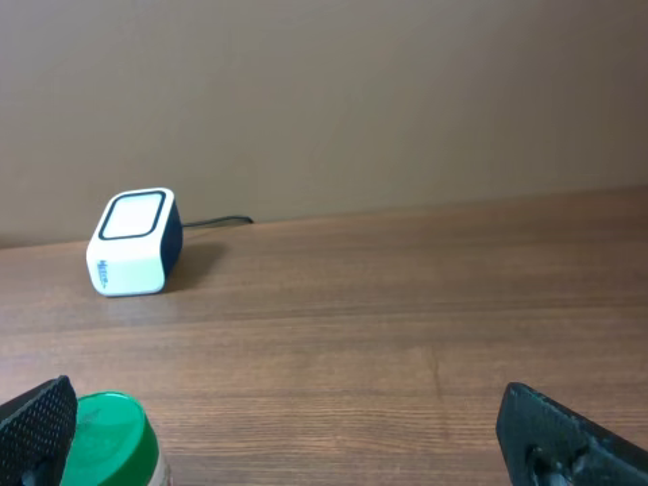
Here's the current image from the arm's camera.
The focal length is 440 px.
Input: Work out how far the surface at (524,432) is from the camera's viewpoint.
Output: 88 mm or so.
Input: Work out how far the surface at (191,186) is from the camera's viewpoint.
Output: 618 mm or so.
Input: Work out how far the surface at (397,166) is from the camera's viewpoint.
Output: 604 mm or so.
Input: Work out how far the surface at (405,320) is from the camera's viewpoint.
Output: 409 mm or so.
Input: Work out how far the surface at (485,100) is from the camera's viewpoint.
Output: 563 mm or so.
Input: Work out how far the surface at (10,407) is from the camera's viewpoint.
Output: 72 mm or so.
